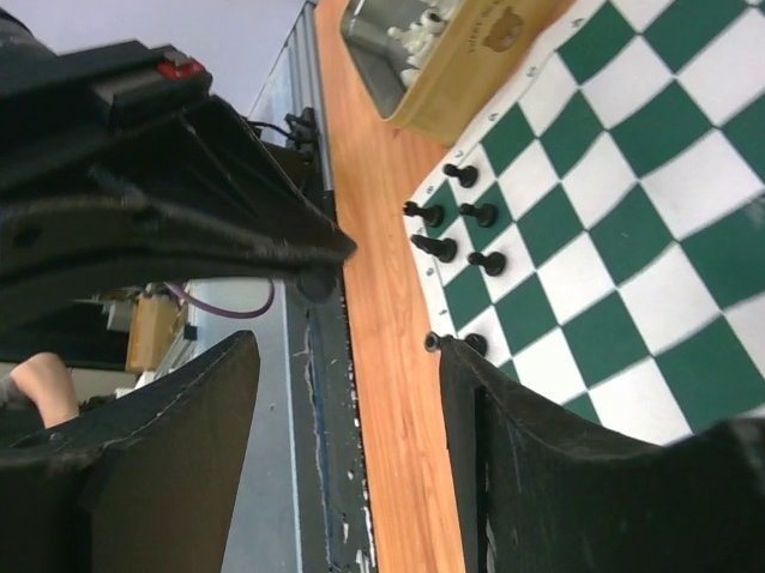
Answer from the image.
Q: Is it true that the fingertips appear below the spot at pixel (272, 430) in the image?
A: no
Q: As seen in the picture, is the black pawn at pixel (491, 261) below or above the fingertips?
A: above
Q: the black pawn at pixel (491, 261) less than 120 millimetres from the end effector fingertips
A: no
